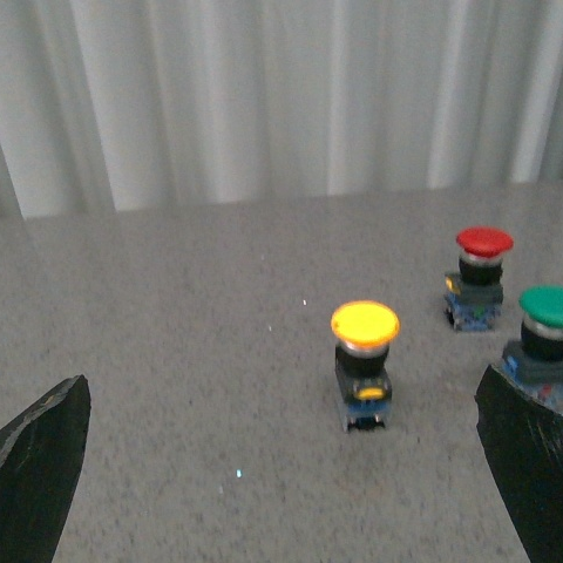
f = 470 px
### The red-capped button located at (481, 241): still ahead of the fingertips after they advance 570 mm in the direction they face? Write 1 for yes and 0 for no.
0

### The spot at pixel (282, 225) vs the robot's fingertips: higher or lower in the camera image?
higher

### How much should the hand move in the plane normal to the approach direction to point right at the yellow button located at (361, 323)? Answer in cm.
right: 7 cm, down: 8 cm

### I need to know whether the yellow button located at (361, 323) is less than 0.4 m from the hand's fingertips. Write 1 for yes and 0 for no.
1

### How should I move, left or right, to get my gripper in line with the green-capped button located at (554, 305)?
right

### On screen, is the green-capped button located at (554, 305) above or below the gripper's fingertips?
above

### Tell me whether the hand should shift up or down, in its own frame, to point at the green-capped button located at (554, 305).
down

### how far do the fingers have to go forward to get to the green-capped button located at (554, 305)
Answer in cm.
15 cm

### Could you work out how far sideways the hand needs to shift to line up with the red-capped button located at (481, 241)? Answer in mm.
right: 175 mm

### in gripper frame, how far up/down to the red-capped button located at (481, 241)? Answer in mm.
down: 71 mm

